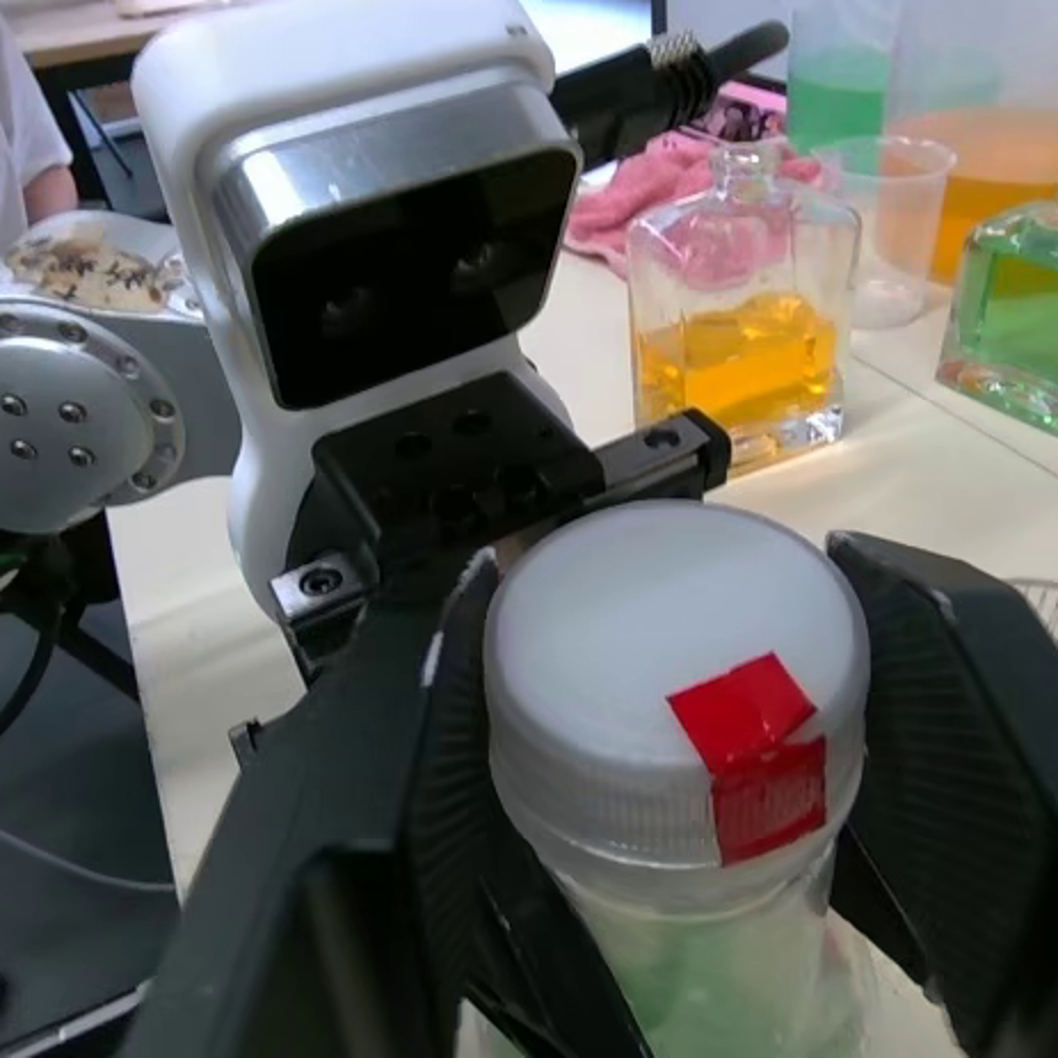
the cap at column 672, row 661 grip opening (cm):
3.3
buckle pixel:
Not found
